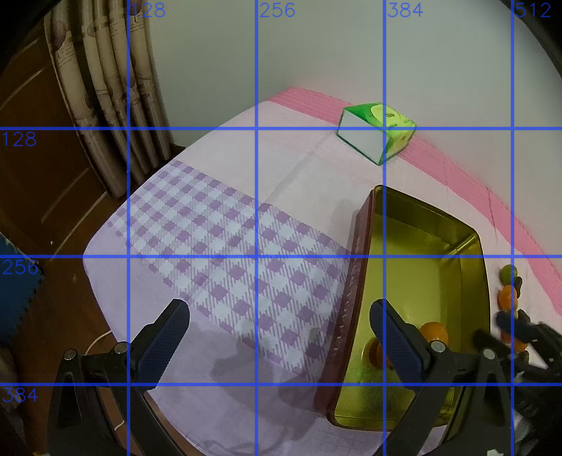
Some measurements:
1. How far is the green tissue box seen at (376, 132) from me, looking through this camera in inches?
The camera is 11.0 inches from the green tissue box seen at (376, 132).
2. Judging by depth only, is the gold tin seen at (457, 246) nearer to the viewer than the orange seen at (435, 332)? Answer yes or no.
no
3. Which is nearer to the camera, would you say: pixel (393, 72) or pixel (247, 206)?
Going with pixel (247, 206).
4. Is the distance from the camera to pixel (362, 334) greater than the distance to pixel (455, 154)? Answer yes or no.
no
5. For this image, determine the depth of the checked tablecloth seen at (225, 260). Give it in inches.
The depth is 8.3 inches.
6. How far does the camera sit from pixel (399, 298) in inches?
I'd say 7.9 inches.
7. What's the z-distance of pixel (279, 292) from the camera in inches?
7.7 inches from the camera.
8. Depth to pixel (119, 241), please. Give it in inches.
Pixel (119, 241) sits about 8.2 inches away.
